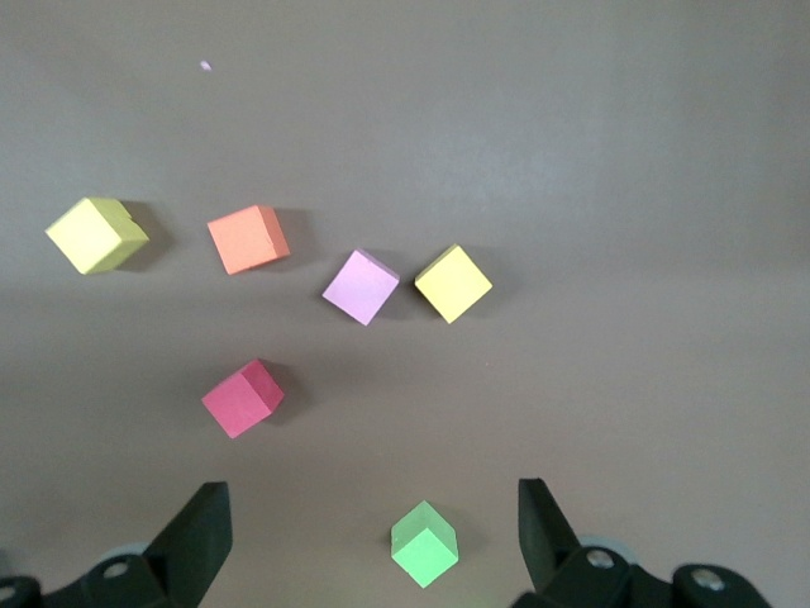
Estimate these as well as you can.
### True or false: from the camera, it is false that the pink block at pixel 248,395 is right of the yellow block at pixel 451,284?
True.

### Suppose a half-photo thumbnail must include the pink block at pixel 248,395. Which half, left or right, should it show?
Left.

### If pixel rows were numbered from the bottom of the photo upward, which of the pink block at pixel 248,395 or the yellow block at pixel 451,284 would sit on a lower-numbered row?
The pink block.

